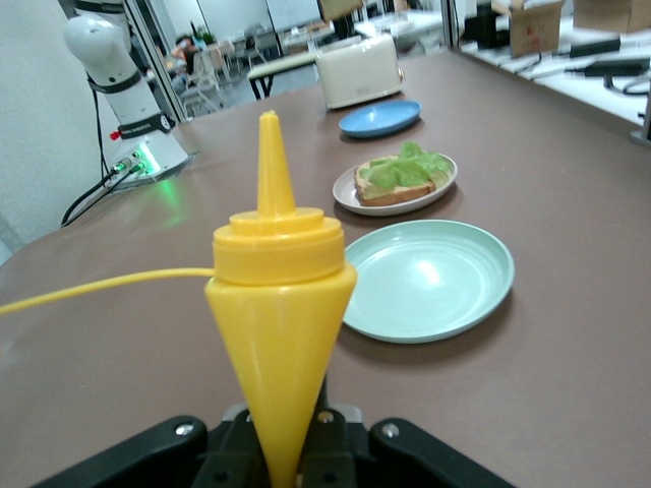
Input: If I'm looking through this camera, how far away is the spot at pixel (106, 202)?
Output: 987 mm
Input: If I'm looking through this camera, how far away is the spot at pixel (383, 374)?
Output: 351 mm
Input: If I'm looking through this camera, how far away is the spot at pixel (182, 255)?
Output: 644 mm
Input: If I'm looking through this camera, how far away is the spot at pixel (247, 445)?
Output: 104 mm
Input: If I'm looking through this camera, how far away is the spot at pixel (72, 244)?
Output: 810 mm
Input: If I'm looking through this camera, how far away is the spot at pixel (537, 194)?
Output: 533 mm
